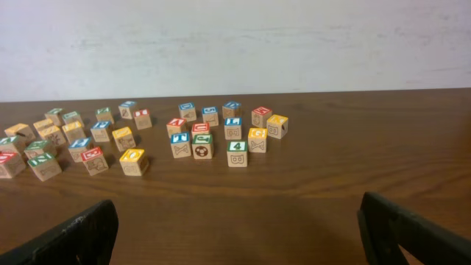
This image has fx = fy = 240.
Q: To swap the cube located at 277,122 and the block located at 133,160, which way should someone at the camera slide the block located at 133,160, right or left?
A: right
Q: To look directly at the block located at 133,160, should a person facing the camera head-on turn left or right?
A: right
